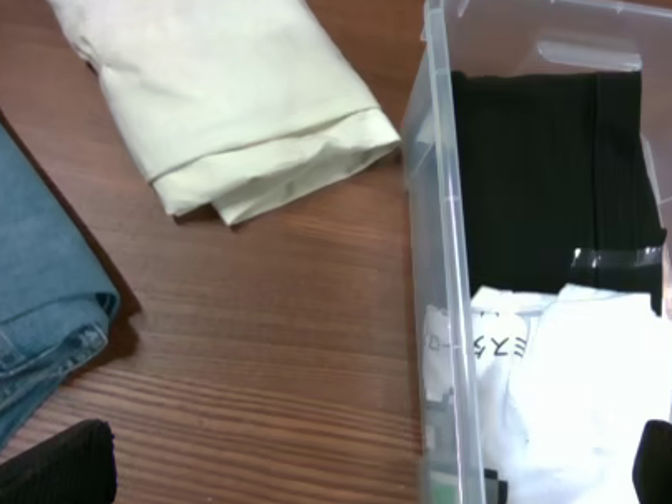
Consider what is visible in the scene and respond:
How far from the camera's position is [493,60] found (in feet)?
1.281

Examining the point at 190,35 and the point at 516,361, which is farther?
the point at 190,35

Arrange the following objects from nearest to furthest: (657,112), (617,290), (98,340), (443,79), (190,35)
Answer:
(443,79) → (98,340) → (617,290) → (190,35) → (657,112)

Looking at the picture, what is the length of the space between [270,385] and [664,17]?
370 mm

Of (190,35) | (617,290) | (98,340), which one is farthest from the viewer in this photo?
(190,35)

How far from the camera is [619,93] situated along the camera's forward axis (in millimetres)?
385

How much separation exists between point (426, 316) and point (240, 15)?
262 millimetres

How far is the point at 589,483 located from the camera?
1.007 ft

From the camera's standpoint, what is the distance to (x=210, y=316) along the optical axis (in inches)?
15.11

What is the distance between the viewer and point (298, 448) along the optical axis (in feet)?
1.204

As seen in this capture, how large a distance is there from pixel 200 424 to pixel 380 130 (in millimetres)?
245

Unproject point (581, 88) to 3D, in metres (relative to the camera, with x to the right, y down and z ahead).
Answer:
(0.183, -0.122, 0.389)

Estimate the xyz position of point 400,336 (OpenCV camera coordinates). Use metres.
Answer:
(0.048, 0.063, 0.399)

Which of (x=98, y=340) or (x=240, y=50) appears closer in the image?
(x=98, y=340)

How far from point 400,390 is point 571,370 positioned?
0.392 ft

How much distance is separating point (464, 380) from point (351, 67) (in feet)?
0.992

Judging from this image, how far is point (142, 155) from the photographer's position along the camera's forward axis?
0.385 m

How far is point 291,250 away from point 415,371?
0.128 m

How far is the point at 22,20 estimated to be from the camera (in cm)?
42.8

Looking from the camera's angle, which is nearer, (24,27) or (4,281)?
(4,281)

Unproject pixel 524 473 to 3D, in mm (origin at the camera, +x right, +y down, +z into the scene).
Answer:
(113, 132, 313)

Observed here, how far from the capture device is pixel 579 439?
1.040 feet

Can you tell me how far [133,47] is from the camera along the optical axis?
392 mm
